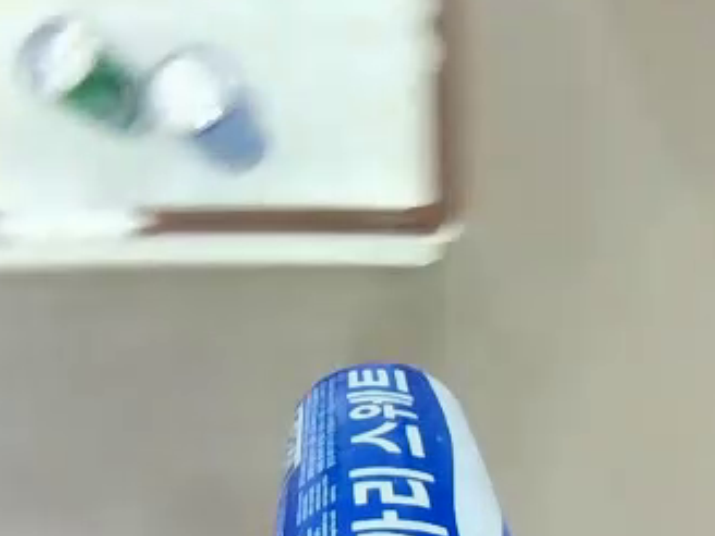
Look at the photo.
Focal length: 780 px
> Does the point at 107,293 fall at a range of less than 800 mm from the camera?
Yes.
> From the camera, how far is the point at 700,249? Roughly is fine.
55 cm.
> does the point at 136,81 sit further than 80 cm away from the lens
No.
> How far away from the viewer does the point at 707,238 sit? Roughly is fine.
55 cm.
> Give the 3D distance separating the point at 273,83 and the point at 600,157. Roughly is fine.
24 cm.
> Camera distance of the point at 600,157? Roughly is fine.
56 cm.
